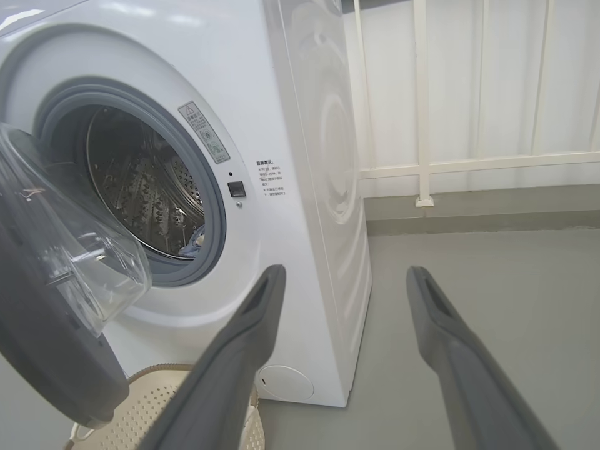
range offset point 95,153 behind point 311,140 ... 16.5 cm
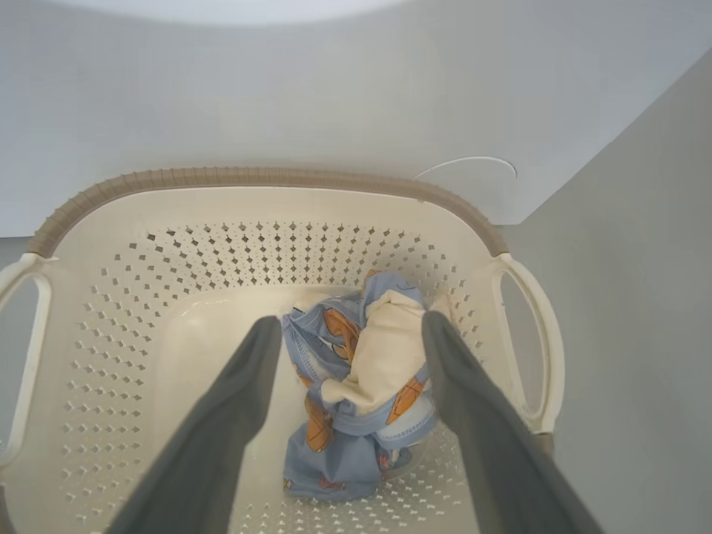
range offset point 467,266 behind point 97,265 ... 6.1 cm
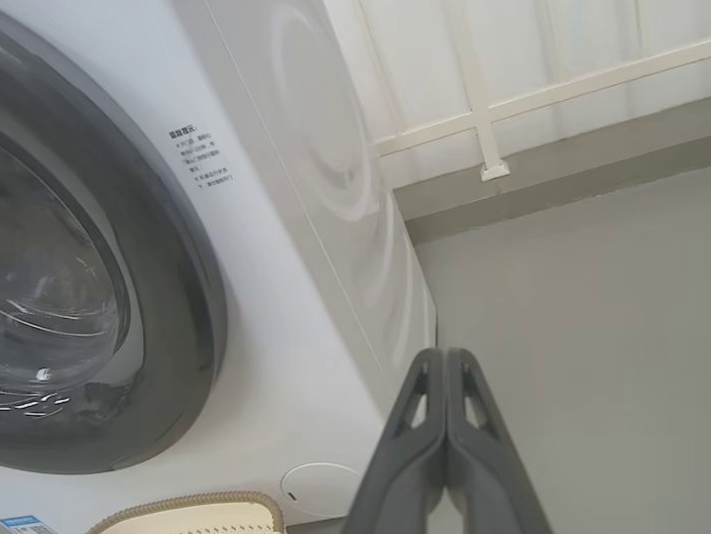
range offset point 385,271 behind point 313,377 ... 14.8 cm
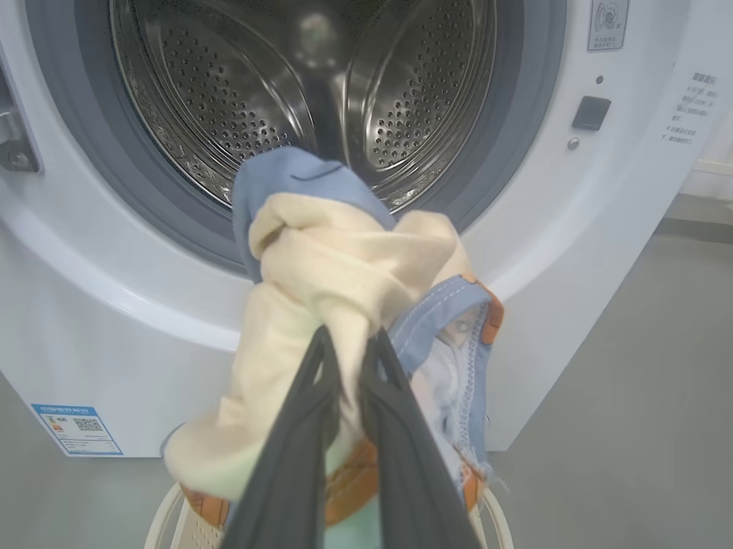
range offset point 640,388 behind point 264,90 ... 17.9 cm
